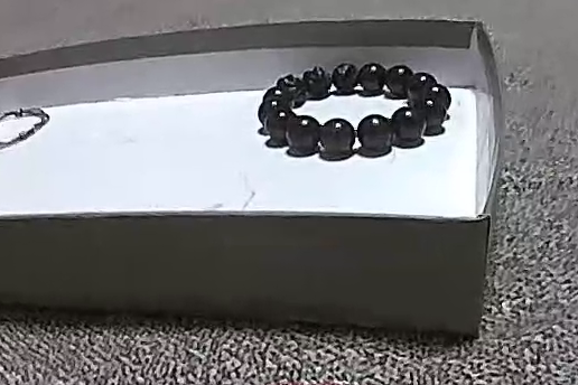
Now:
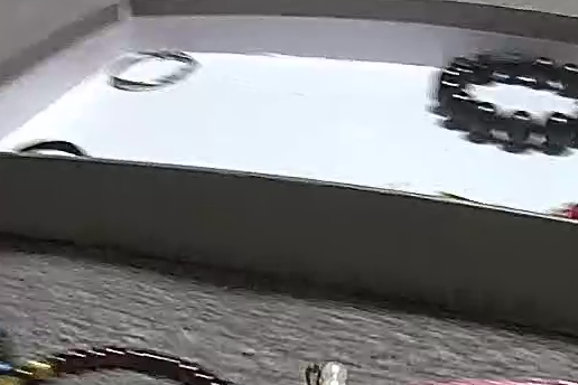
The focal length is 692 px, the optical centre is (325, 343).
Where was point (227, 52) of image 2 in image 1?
[81, 101]
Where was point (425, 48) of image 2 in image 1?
[264, 72]
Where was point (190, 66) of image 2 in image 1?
[44, 120]
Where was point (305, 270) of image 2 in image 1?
[111, 302]
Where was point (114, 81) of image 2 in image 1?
out of view
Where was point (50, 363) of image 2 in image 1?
out of view
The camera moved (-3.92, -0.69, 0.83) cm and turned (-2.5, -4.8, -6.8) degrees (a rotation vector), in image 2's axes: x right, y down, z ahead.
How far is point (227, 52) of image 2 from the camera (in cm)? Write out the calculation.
In image 1: (81, 101)
Lens distortion: too large to triangulate
Depth ≈ 35.2 cm
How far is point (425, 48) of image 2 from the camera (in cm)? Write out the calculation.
In image 1: (264, 72)
Lens distortion: too large to triangulate
Depth ≈ 31.9 cm
